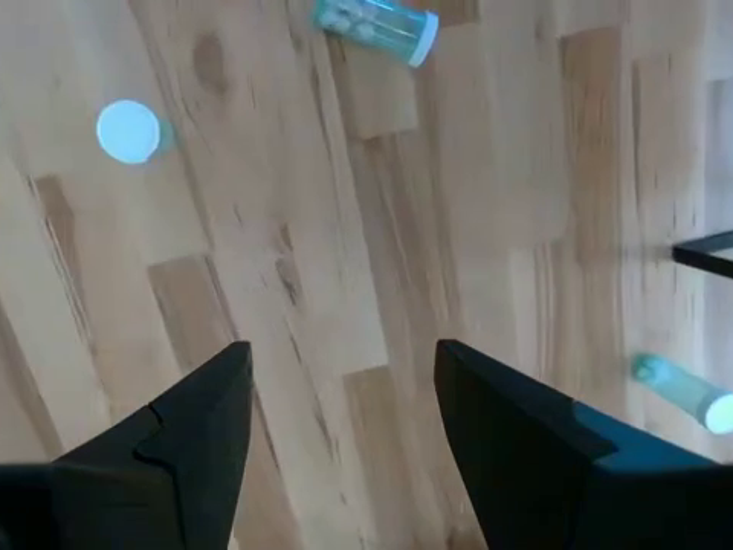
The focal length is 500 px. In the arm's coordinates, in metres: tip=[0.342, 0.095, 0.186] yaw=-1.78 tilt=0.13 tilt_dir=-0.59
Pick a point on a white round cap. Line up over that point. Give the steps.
White round cap: pixel (130, 132)
Going straight down, the gripper lands at: (308, 231)
Error right in the image ≈ -0.082 m
Error up in the image ≈ 0.055 m
Image right, in the arm's axes = (cos(yaw), sin(yaw)) = (cos(-1.78), sin(-1.78)) = (-0.208, -0.978)
Image up, in the arm's axes = (-sin(yaw), cos(yaw)) = (0.978, -0.208)
Move = error right * image right + error up * image up = -0.082 * (-0.208, -0.978) + 0.055 * (0.978, -0.208) = (0.071, 0.069) m
New position = tip + move = (0.342, 0.095) + (0.071, 0.069) = (0.413, 0.164) m
Distance to move = sqrt(0.071^2 + 0.069^2) = 0.099 m
Lined up before the move (within 0.02 m)? 0.099 >= 0.02, so no
